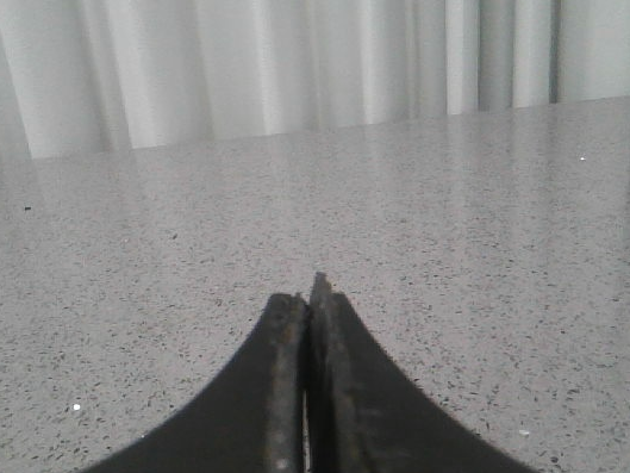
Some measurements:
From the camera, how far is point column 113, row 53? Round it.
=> The depth is 71 cm.
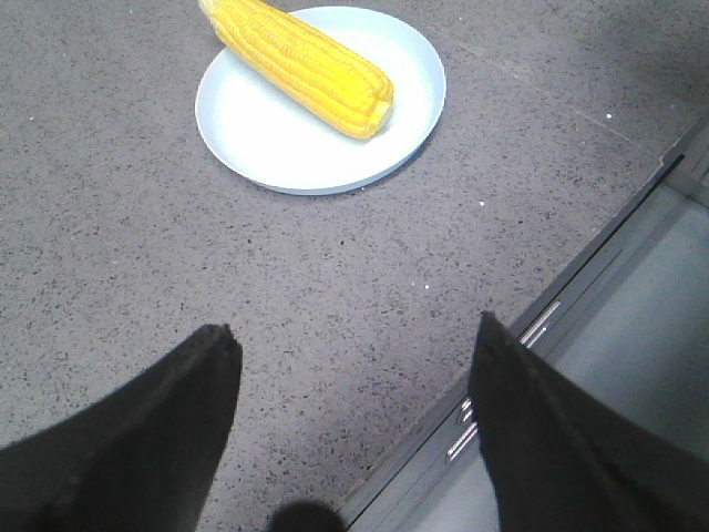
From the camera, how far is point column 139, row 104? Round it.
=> The depth is 43 cm.
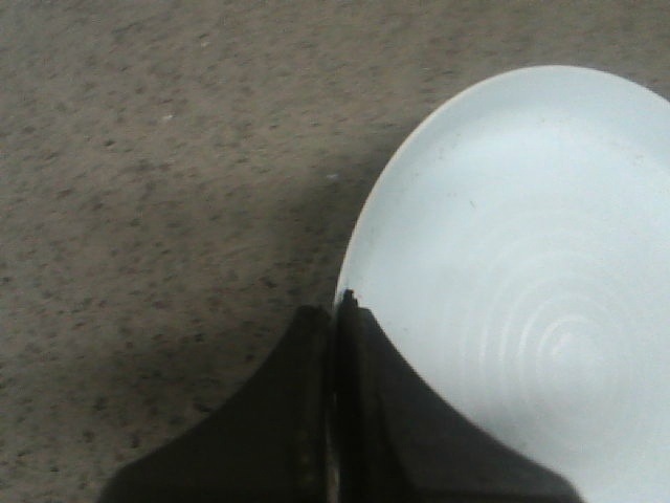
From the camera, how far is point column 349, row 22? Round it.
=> The depth is 23 cm.
